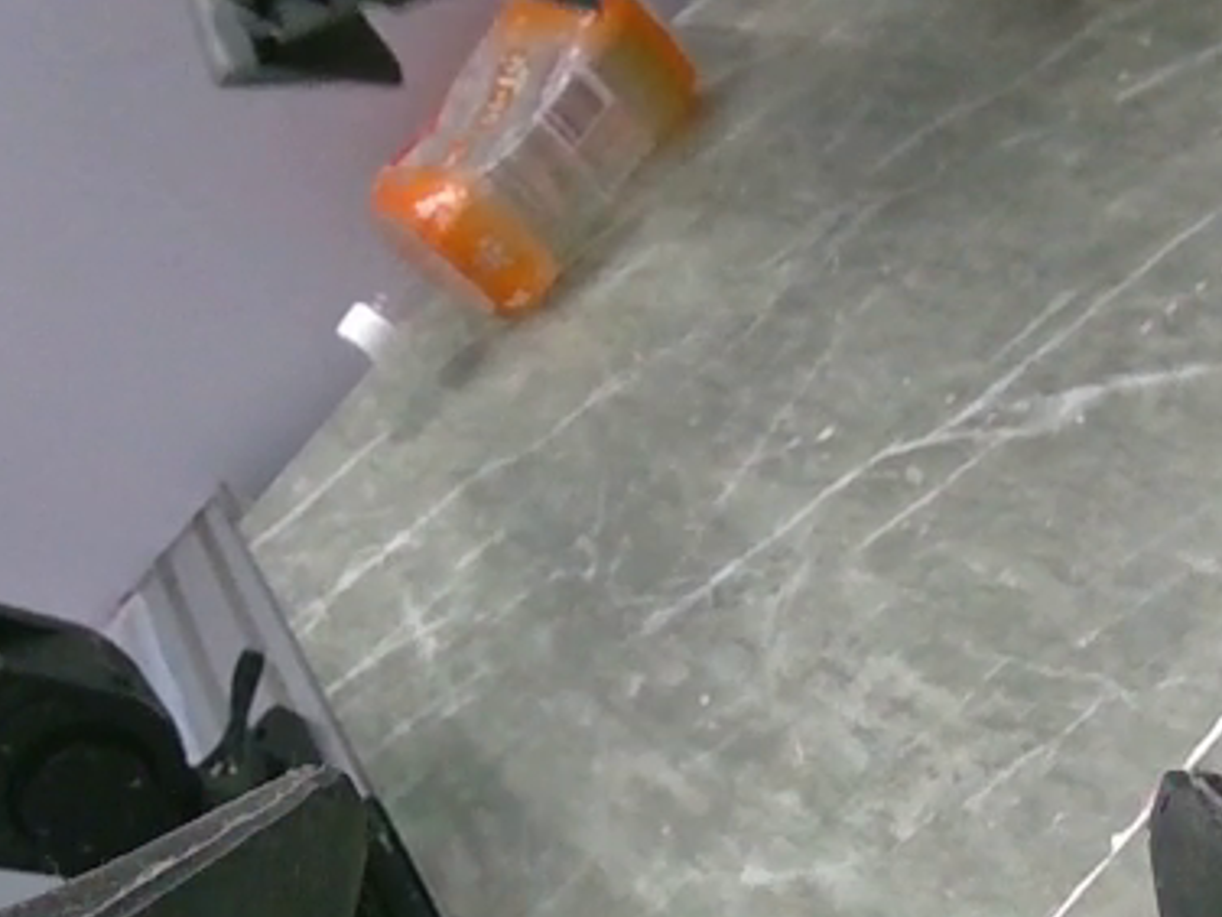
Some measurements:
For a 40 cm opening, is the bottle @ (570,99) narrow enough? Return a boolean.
True

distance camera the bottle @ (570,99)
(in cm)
The depth is 60.0 cm.

